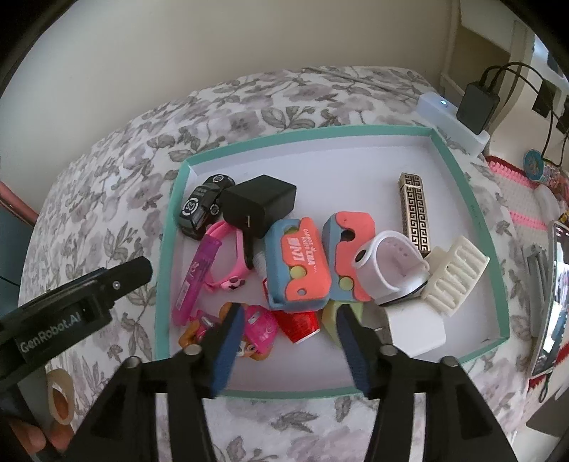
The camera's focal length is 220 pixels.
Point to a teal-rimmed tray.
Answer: (473,227)
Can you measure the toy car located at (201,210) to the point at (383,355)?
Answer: 18.0 centimetres.
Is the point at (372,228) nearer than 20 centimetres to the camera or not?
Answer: Yes.
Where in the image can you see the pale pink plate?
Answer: Not in the image.
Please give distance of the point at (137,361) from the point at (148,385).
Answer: 1.0 centimetres.
